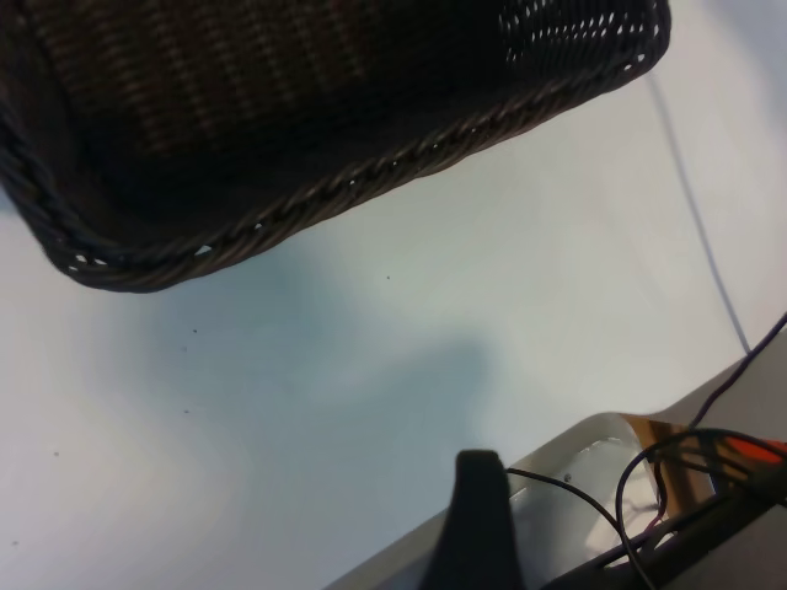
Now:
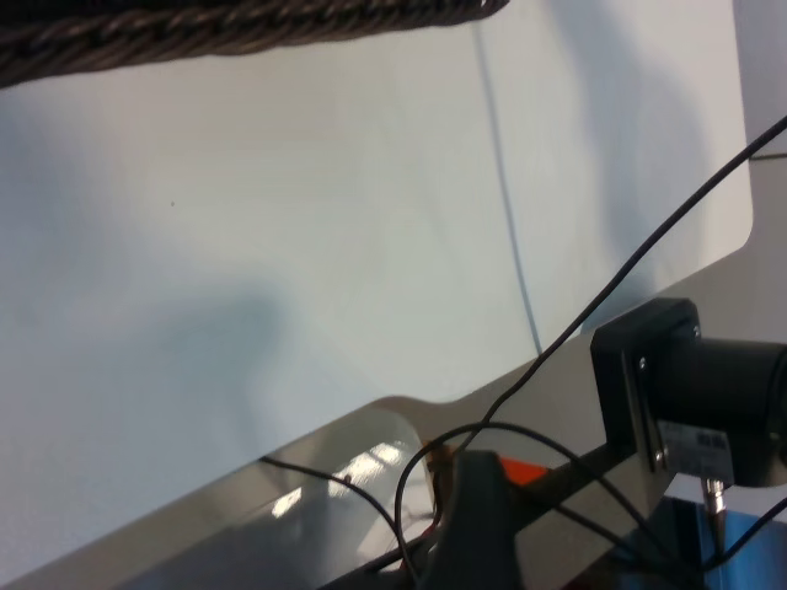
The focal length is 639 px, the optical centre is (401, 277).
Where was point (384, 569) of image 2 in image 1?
[611, 564]
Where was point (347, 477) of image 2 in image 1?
[567, 477]
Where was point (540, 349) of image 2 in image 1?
[748, 347]
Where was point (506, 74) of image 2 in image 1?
[672, 84]
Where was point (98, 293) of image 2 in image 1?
[347, 362]
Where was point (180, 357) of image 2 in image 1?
[414, 404]
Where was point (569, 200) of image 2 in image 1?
[761, 191]
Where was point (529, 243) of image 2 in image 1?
[721, 244]
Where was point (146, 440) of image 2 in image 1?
[399, 474]
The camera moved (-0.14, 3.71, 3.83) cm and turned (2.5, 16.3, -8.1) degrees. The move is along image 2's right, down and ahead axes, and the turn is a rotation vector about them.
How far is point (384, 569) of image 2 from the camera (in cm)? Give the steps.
Match in image 1: (611, 564)
Lens distortion: small
With the camera's turn undone = (611, 564) rotated by (-2.5, -16.3, 8.1) degrees = (382, 599)
Parallax in y = 599 - 569 = 30 px
Pixels from centre = 599 - 277 = 322 px
Depth = (focal length * move down - pixels from centre * move ahead) / parallax = (639 * 3.71 - 322 * 3.83) / 30 = (2370.69 - 1233.26) / 30 = 1137.43 / 30 = 37.9 cm
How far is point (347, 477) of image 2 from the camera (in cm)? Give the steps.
Match in image 1: (567, 477)
Lens distortion: small
With the camera's turn undone = (567, 477) rotated by (-2.5, -16.3, 8.1) degrees = (352, 511)
Parallax in y = 511 - 477 = 34 px
Pixels from centre = 511 - 277 = 234 px
Depth = (focal length * move down - pixels from centre * move ahead) / parallax = (639 * 3.71 - 234 * 3.83) / 34 = (2370.69 - 896.22) / 34 = 1474.47 / 34 = 43.4 cm
